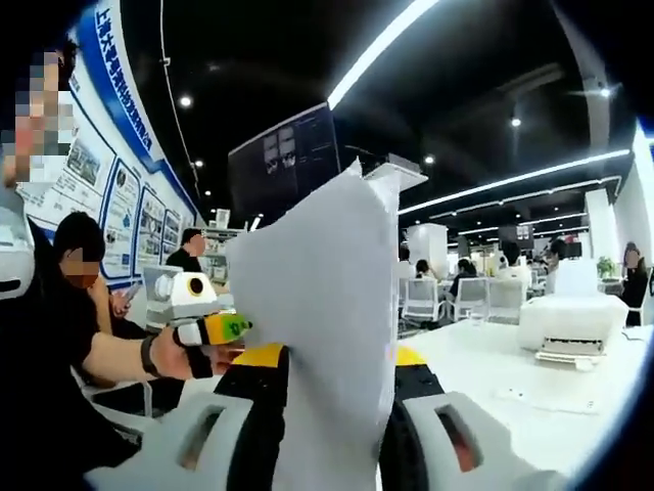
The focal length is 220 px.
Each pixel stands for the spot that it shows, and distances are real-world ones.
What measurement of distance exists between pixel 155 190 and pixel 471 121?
4.403 metres

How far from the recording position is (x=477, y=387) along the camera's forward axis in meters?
0.314

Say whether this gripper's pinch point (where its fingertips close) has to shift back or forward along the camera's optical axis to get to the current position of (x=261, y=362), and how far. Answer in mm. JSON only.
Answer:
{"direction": "back", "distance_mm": 38}

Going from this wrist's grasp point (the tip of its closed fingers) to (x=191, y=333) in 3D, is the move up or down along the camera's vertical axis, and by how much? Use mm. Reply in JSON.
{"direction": "down", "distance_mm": 34}

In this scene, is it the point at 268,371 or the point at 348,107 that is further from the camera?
the point at 348,107

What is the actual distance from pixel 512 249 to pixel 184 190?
18.598 ft

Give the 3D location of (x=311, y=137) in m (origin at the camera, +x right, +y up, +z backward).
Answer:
(-0.058, 0.395, -0.693)

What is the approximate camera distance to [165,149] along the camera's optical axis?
2.209 m

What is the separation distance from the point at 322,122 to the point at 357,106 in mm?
2002

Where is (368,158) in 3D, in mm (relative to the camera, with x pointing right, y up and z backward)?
(640, 1422, -3128)

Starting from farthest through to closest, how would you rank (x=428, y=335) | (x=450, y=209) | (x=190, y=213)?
(x=450, y=209) → (x=190, y=213) → (x=428, y=335)

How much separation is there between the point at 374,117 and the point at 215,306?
280.9 cm

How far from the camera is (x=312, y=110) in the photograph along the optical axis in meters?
0.670

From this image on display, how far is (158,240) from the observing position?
2.564m

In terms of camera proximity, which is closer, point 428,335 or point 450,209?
point 428,335

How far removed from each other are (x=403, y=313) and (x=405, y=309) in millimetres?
69

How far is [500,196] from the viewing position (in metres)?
3.869

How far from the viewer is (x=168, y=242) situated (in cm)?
301.1

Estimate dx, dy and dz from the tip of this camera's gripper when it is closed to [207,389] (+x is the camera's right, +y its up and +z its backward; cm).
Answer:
(-26.1, -23.8, -20.1)

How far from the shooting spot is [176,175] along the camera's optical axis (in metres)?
3.004

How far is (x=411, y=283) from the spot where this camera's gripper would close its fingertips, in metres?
3.020

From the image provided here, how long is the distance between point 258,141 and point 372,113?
2068mm

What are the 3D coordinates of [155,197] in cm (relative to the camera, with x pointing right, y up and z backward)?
(-241.6, 71.8, -226.4)

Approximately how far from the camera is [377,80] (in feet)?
5.669

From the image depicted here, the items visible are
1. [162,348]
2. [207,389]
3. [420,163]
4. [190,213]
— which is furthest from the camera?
[190,213]

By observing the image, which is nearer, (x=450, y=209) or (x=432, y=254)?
(x=450, y=209)

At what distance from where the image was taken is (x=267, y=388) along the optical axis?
0.068 meters
